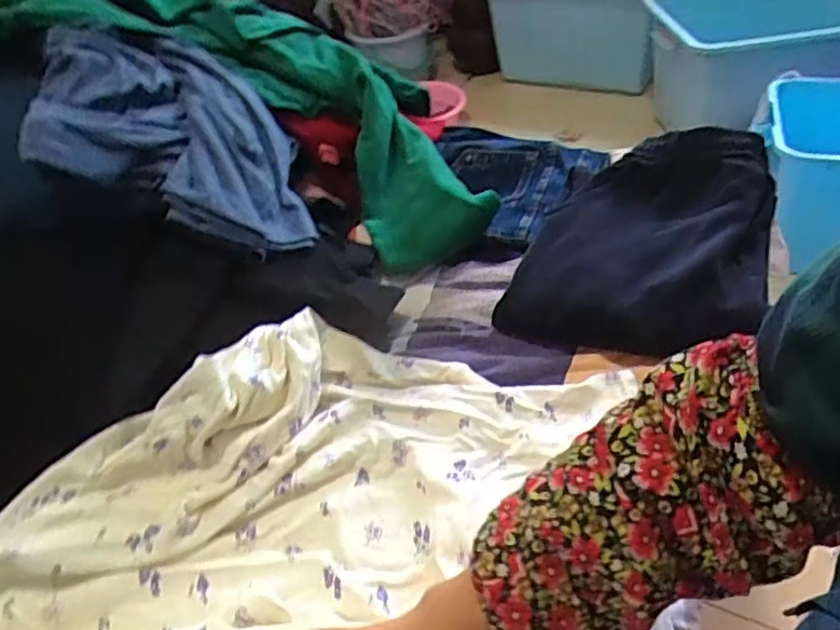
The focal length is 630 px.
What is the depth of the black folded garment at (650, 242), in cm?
67.5
